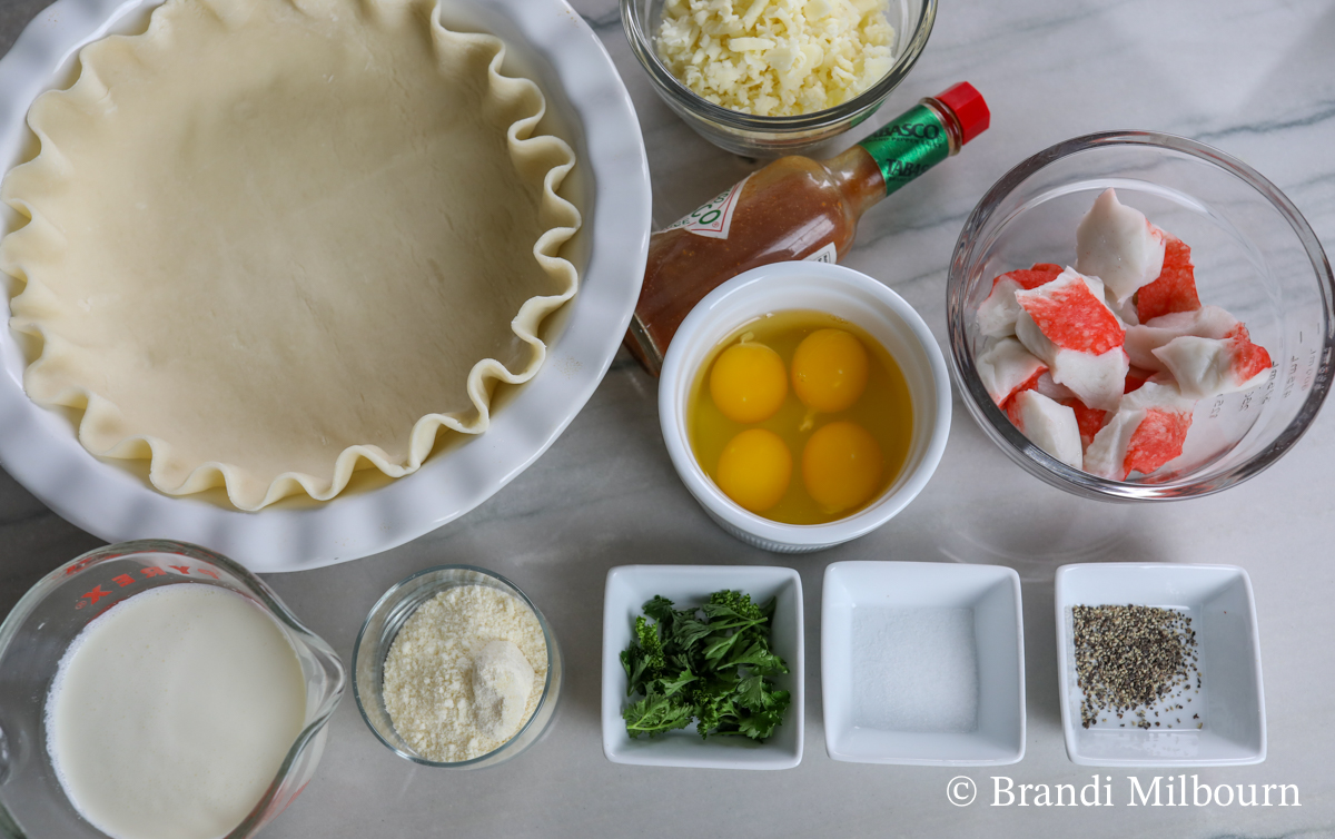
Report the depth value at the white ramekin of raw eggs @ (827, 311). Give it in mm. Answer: About 420 mm from the camera.
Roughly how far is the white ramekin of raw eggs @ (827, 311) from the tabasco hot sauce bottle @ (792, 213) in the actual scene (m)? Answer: 0.040 m or so.
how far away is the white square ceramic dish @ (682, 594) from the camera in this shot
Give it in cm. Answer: About 42.2 cm.
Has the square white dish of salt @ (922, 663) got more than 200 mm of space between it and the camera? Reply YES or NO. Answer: YES
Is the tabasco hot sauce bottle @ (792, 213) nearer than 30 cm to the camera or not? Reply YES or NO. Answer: NO
